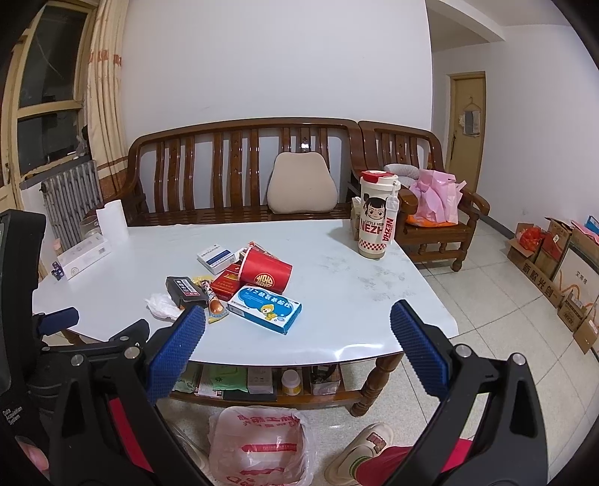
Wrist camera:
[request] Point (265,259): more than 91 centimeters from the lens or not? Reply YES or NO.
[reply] NO
